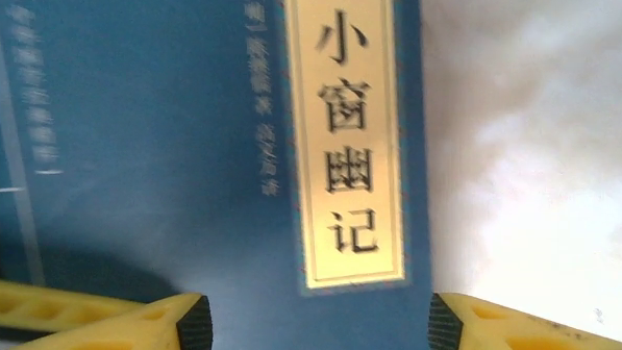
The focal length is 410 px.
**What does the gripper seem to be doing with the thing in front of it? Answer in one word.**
Grasping

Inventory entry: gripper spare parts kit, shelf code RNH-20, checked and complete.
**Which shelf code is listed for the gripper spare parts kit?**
The shelf code listed for the kit is RNH-20.

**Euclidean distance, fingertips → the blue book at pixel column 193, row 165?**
0.051 m.

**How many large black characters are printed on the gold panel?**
There are four large black characters on the gold panel.

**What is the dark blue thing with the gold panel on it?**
A book with Chinese writing

